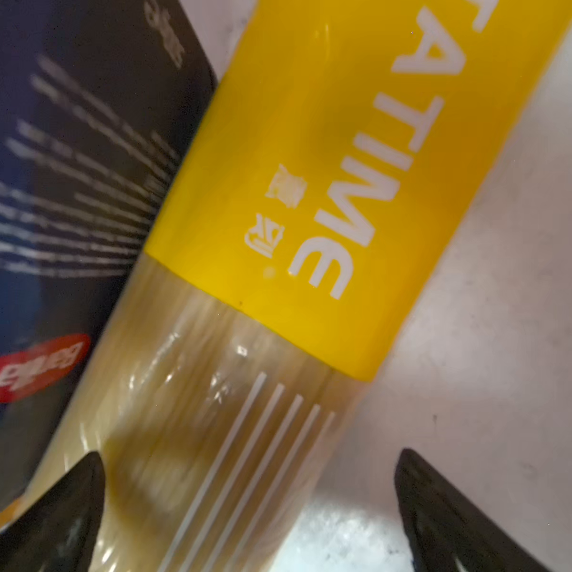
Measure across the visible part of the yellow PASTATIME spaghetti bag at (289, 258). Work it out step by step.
True size ~ 7.5 cm
Edges: (170, 193), (402, 320)
Size in the image = sqrt((402 - 170)**2 + (320 - 193)**2) = 264 px
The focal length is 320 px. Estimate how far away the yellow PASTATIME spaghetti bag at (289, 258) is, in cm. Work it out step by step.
Distance = focal length * true size / size in the image = 320 * 7.5 / 264 = 9.1 cm
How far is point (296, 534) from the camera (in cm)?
11.1
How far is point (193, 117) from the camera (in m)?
0.104
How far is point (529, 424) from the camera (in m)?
0.096
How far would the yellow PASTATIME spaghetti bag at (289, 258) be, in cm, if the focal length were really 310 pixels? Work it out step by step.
Distance = focal length * true size / size in the image = 310 * 7.5 / 264 = 8.8 cm
